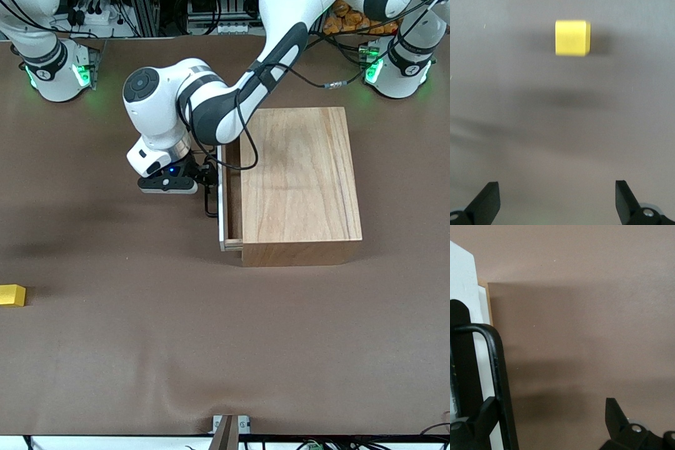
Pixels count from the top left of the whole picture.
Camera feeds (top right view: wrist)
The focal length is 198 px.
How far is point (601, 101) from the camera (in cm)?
38.7
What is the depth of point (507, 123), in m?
0.47
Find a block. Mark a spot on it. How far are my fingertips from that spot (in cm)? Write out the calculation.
Where the fingertips would meet: pixel (557, 184), depth ≈ 16.4 cm
Block: pixel (571, 37), depth ≈ 31.3 cm
Ahead = object depth - fingertip depth = 31.3 - 16.4 = 14.9 cm
Right of the fingertips ≈ 1.2 cm
Down from the fingertips ≈ -17.8 cm
Total distance = √(ahead² + right² + down²) = √(14.9² + 1.2² + (-17.8)²) = 23.2 cm
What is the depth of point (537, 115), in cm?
43.6
